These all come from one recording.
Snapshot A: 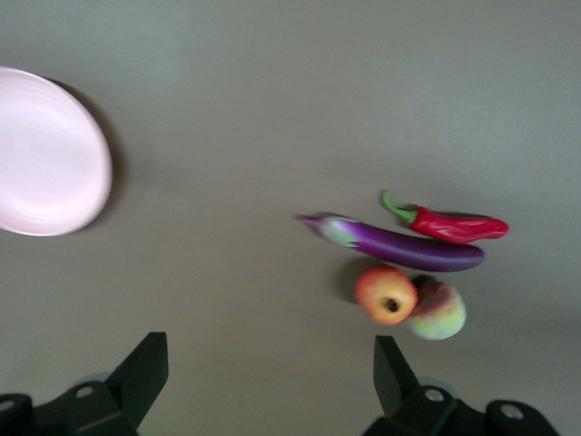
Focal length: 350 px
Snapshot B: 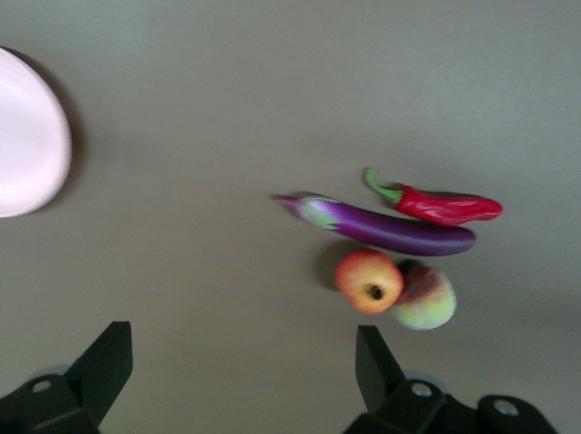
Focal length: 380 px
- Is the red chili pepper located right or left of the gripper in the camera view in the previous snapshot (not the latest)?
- right
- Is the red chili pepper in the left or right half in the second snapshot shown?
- right
